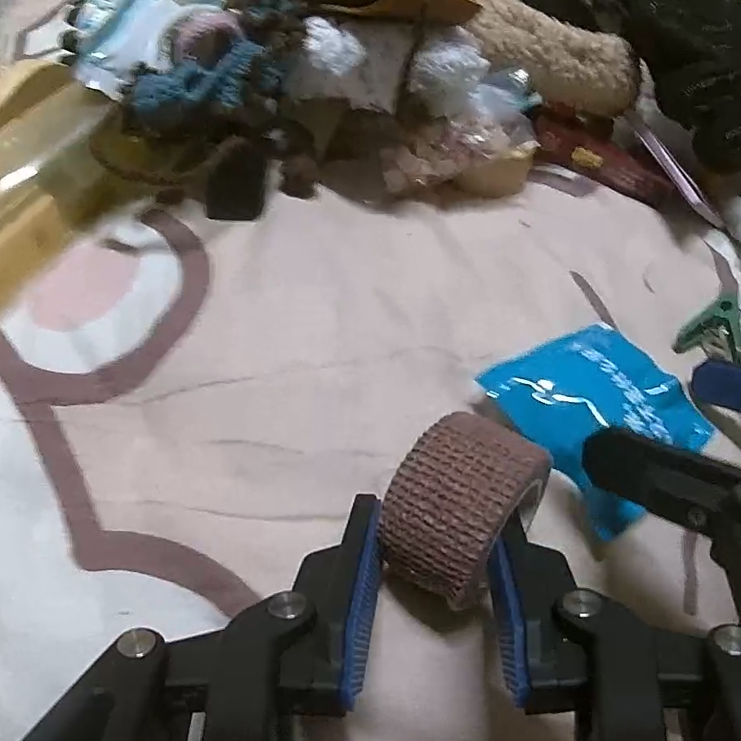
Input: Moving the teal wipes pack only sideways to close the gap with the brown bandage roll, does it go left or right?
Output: left
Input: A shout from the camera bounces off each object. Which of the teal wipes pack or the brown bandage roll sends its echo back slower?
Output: the teal wipes pack
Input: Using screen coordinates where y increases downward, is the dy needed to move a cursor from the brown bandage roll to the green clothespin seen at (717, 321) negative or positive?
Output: negative
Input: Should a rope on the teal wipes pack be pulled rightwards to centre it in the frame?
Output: no
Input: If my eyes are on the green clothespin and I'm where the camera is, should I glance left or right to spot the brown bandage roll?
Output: left
